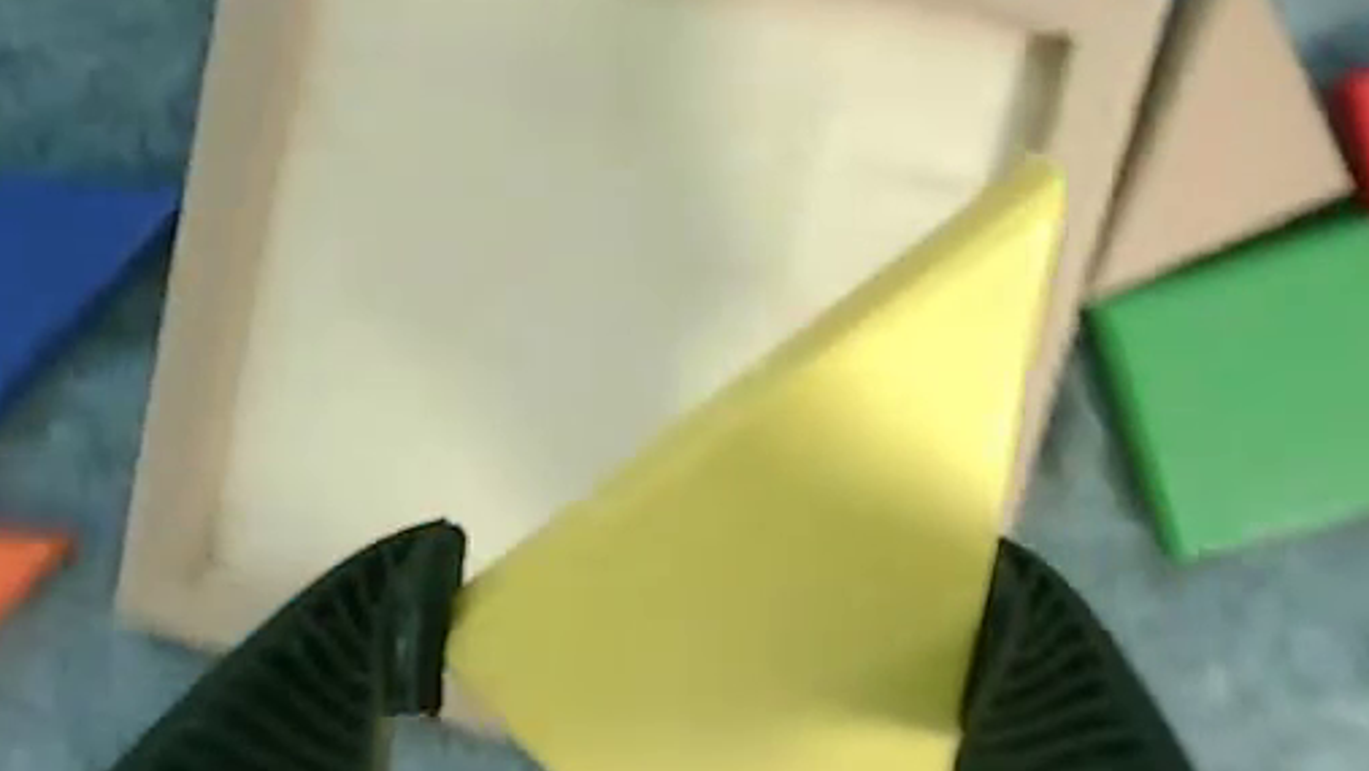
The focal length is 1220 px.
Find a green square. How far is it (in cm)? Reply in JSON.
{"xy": [1270, 380], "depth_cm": 15.3}
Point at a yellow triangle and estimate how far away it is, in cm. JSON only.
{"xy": [729, 645], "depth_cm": 11.0}
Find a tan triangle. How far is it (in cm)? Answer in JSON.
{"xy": [1237, 158], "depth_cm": 15.1}
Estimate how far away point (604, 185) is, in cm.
17.0
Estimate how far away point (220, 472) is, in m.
0.18
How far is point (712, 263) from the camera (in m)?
0.17
